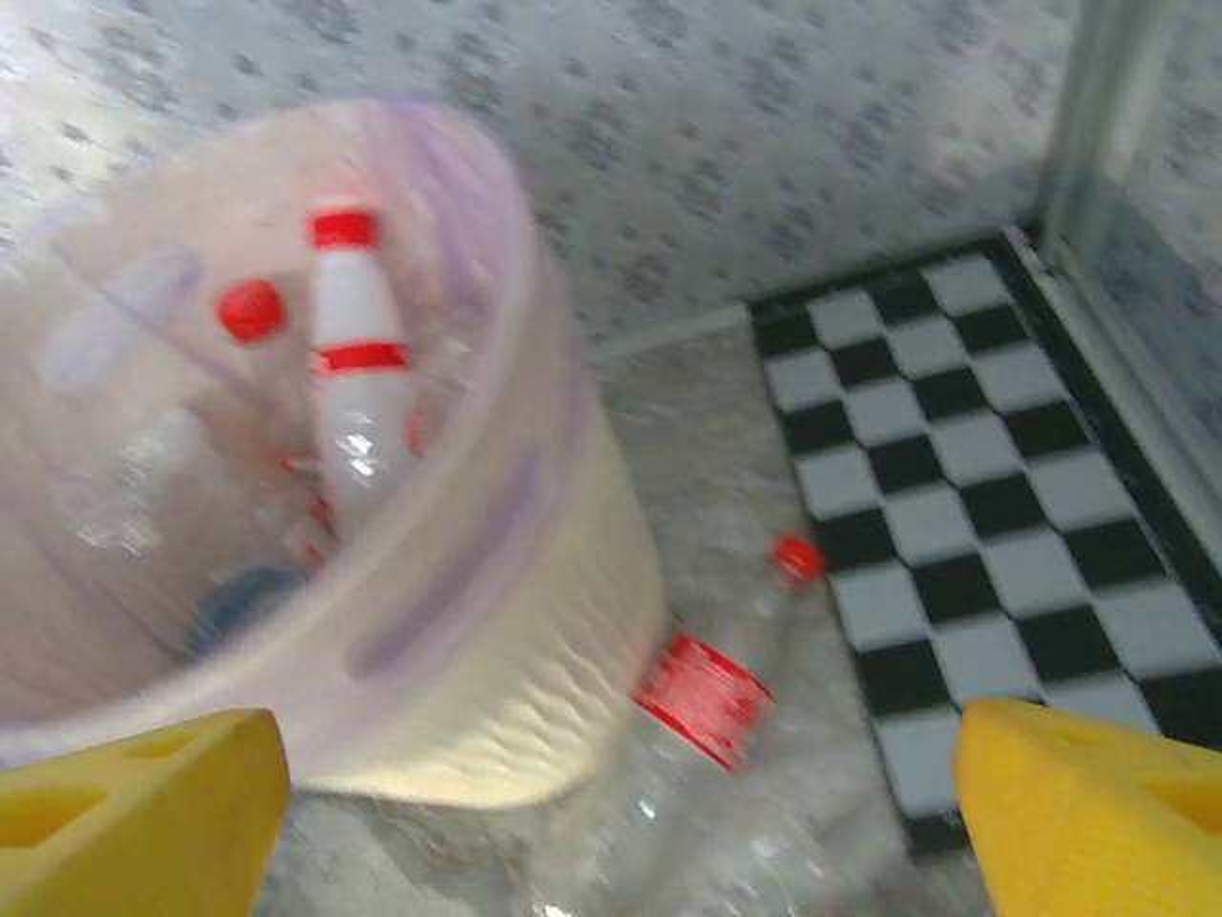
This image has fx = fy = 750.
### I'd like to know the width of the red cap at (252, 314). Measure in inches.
1.1 inches

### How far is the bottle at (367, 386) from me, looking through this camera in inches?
13.6 inches

